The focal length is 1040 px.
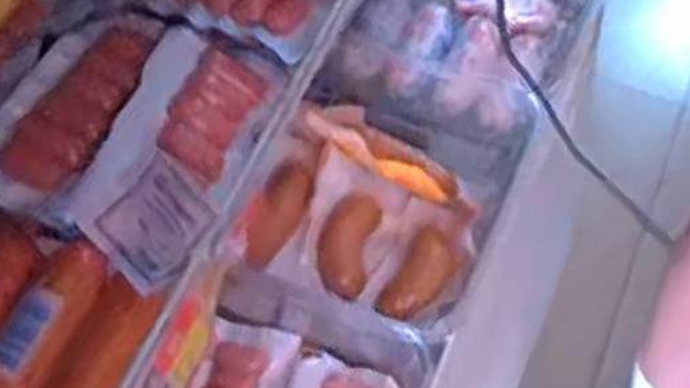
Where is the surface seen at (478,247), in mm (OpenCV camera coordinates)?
(91, 37, 720)

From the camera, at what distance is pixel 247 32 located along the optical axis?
1.635 ft

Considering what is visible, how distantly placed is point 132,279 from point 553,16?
0.533 metres

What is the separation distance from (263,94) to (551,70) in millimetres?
395

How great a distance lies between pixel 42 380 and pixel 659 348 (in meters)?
0.565

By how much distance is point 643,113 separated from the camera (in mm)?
1296

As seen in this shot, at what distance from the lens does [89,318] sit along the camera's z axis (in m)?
0.412

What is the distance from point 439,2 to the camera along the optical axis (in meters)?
0.839

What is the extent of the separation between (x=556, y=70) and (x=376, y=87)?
14.6 centimetres

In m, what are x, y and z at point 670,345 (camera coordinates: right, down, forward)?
(0.250, 0.117, 0.816)

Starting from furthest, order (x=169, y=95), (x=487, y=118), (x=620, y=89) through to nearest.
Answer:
(x=620, y=89)
(x=487, y=118)
(x=169, y=95)

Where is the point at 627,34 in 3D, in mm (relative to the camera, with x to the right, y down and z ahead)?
(355, -201, 1330)

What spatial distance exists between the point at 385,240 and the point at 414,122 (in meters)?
0.118

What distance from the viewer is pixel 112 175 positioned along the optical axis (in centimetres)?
44.2

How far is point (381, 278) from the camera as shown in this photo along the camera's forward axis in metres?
0.716

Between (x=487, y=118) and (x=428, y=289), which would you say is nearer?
(x=428, y=289)

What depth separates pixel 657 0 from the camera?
1.343 m

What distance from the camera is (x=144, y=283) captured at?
1.357ft

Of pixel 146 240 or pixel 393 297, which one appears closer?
pixel 146 240

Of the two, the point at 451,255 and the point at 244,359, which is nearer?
the point at 244,359

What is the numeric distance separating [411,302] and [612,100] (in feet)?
2.304

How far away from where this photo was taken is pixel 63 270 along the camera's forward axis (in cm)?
42.2

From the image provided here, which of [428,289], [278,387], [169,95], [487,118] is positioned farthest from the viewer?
[487,118]
